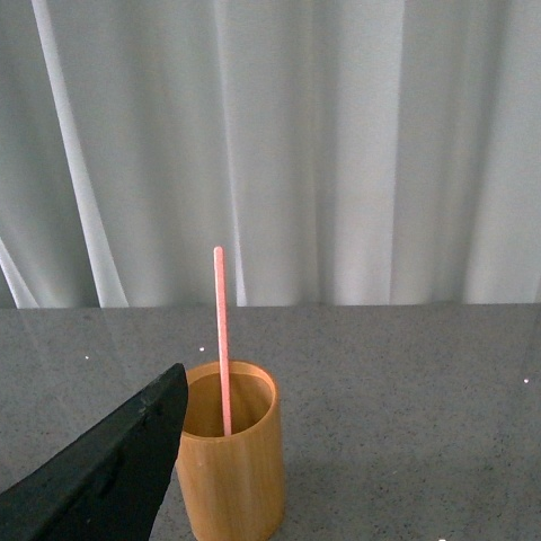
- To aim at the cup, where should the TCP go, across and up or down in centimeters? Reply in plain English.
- Move the gripper 7.2cm left and 19.8cm down.
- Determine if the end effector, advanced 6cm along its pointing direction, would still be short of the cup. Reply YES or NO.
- YES
